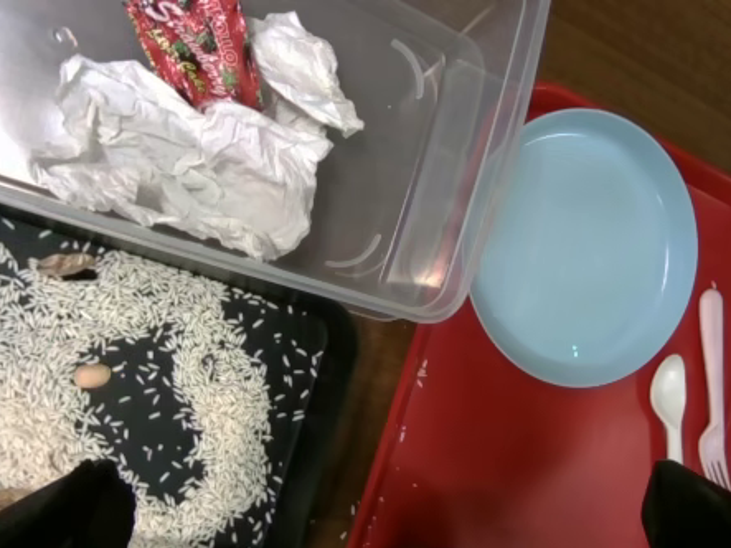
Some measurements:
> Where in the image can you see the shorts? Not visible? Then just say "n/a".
n/a
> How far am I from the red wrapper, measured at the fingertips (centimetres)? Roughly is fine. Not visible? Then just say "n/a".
Around 26cm, I'd say.
